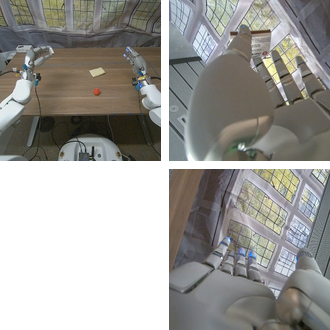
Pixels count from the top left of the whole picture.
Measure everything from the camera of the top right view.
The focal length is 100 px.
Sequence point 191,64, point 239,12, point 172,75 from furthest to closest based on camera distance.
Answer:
point 191,64, point 172,75, point 239,12

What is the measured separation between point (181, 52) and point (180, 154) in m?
1.166

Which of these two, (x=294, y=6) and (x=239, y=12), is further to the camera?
(x=239, y=12)

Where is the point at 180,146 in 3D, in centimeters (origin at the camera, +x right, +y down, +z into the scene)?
(-64.3, 58.7, 108.4)

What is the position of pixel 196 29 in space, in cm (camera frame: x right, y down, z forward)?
(-36.3, -33.6, 80.5)

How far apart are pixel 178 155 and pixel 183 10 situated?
3.700 feet

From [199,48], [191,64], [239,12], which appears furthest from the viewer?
[191,64]

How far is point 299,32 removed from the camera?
18.02 inches

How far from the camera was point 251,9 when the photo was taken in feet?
1.730

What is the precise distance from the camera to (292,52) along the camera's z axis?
19.59 inches

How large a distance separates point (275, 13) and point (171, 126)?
1321mm

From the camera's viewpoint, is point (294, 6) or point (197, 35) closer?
point (294, 6)

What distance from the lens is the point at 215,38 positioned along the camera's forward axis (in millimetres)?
731

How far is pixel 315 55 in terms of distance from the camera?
1.535ft

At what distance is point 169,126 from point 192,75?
0.673 m

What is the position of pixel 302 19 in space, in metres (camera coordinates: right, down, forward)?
(0.255, -0.269, 0.442)

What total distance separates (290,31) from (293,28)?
0.81 inches

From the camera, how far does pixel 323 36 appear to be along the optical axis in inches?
17.45

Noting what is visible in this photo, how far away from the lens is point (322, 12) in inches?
16.64

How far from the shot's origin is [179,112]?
1.250 m

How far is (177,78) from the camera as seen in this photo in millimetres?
1463

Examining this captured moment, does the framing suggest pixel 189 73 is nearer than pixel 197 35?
No

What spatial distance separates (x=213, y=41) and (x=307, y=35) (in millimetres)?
601
